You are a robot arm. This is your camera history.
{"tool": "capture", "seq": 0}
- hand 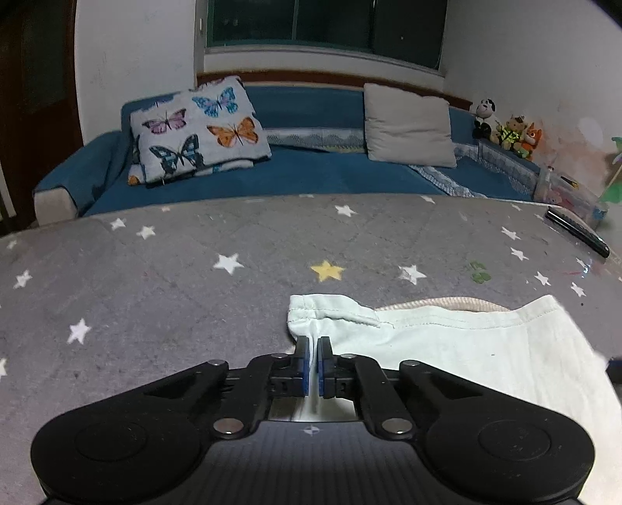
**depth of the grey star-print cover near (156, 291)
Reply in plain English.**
Roughly 20.4 cm.

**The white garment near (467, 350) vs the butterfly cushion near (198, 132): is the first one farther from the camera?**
nope

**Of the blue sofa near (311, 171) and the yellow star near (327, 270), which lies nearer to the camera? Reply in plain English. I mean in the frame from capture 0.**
I'd say the yellow star.

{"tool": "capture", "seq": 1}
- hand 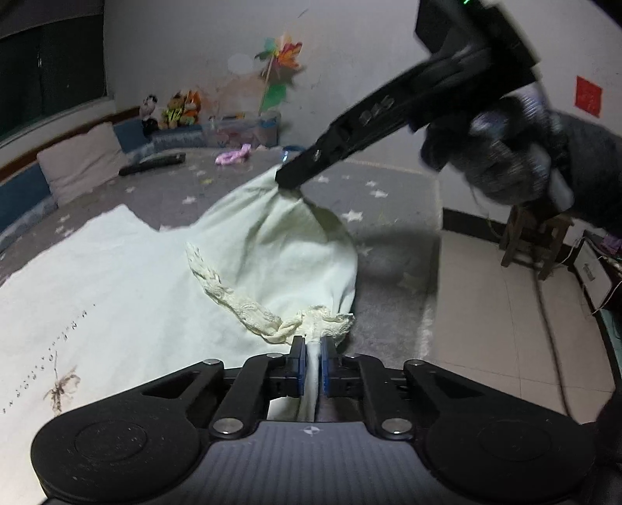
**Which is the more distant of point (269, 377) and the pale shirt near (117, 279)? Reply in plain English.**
The pale shirt near (117, 279).

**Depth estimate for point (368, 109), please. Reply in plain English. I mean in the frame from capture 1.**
Roughly 13.2 cm from the viewpoint.

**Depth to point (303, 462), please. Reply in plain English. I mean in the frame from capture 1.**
Looks like 4.9 cm.

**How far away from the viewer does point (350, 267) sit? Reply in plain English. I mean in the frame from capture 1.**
Maybe 20.8 cm.

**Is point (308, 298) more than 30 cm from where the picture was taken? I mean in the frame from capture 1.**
nope

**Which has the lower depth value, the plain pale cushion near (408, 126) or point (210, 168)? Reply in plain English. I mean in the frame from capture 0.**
Point (210, 168) is nearer the lens.

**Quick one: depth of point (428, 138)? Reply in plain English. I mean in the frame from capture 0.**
148.3 cm from the camera.

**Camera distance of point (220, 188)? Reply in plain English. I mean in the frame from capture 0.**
It's roughly 106.7 cm from the lens.

